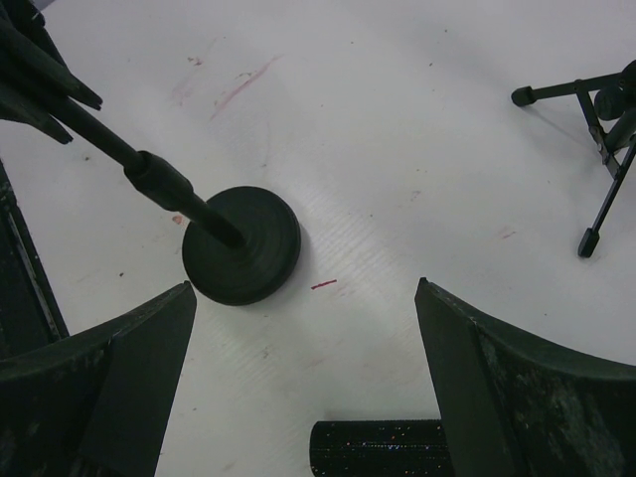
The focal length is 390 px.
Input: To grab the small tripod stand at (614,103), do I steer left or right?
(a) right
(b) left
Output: a
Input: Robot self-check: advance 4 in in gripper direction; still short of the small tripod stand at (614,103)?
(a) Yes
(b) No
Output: a
